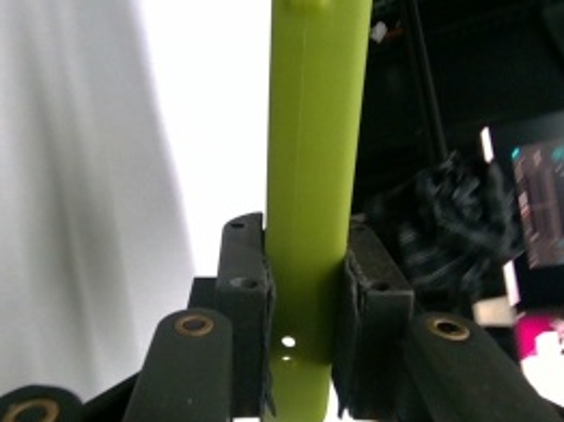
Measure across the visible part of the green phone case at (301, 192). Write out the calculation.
Real span ≈ 1.4 cm
Opposite edges: (267, 191), (349, 194)
Apparent span = √((349 - 267)² + (194 - 191)²) = 82 px
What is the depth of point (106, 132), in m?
0.172
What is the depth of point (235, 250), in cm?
8.8
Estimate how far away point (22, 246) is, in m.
0.132
